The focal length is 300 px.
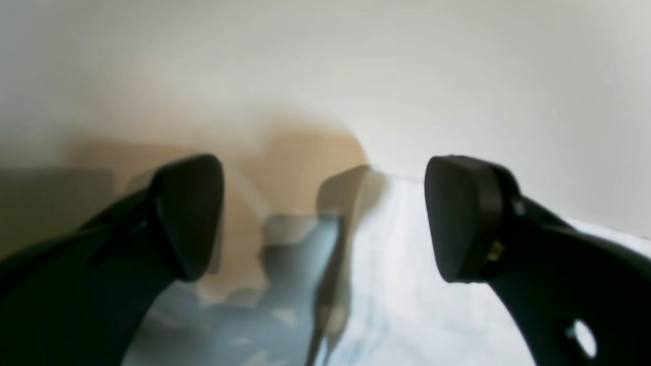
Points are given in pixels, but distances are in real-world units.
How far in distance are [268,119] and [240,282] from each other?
7.0 centimetres

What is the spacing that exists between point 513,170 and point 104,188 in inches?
7.51

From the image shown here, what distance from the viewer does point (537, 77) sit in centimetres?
16.2

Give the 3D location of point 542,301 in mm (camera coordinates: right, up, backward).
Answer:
(46, -25, -63)

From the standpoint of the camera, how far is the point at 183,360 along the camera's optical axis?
4.87 inches

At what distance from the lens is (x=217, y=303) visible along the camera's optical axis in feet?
0.413

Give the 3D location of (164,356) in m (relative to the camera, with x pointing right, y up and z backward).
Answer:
(-0.066, -0.071, -0.121)

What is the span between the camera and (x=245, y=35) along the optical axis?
122 mm

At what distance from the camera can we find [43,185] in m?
0.108

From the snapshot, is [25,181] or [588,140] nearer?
[25,181]

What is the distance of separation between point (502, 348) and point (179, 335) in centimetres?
16.7

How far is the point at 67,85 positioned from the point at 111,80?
14 mm

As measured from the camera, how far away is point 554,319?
60mm

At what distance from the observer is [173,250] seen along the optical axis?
2.91 inches

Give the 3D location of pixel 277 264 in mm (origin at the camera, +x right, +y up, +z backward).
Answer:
(-21, -36, -131)

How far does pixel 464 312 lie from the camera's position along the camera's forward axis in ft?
0.512

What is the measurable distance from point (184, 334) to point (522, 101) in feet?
0.654

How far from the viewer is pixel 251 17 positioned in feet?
0.402

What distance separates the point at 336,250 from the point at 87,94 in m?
0.114

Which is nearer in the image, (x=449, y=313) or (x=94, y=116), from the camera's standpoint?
(x=94, y=116)
